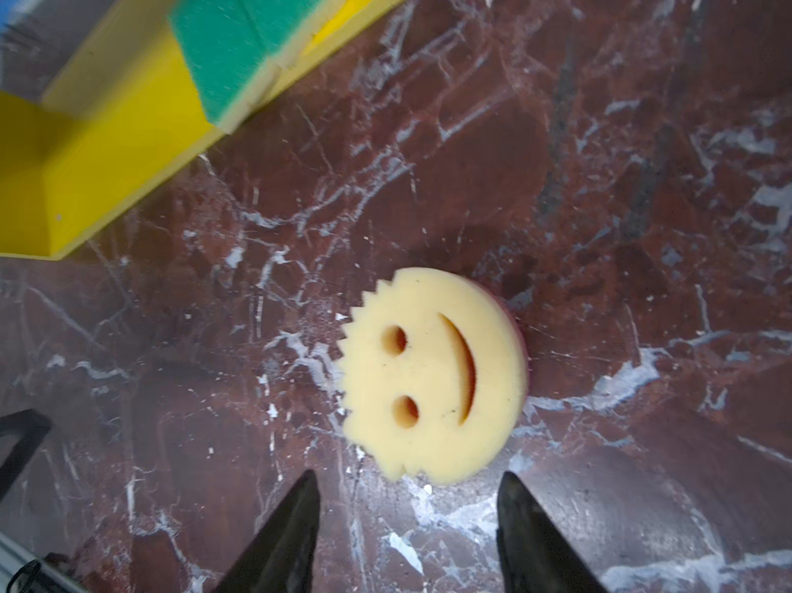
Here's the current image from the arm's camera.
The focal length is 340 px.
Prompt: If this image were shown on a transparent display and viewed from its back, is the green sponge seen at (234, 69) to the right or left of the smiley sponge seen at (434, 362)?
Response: right

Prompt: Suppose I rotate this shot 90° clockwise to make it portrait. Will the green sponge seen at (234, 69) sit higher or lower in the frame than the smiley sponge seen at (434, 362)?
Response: higher

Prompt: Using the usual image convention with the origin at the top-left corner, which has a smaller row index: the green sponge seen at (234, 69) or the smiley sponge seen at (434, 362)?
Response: the green sponge

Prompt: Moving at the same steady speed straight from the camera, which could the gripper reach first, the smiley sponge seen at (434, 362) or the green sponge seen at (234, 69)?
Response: the smiley sponge

